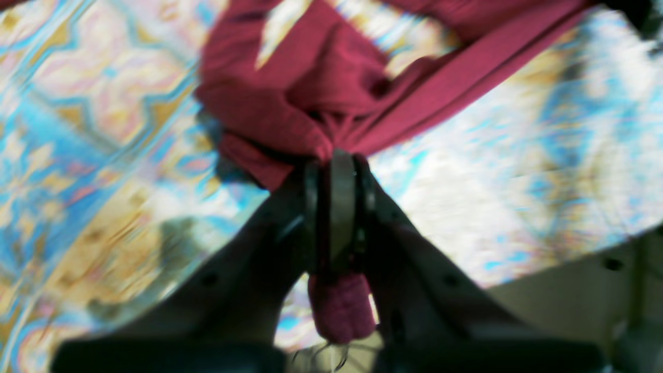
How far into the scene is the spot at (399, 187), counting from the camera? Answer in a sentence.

The depth of the spot at (399, 187) is 0.255 m.

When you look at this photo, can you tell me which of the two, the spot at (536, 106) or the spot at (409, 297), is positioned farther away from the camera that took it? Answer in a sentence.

Measured from the camera, the farther of the spot at (536, 106) and the spot at (409, 297) is the spot at (536, 106).

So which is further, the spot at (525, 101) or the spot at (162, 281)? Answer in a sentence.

Between the spot at (525, 101) and the spot at (162, 281), the greater distance from the camera belongs to the spot at (525, 101).

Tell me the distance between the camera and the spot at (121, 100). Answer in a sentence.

The spot at (121, 100) sits 0.179 m from the camera.

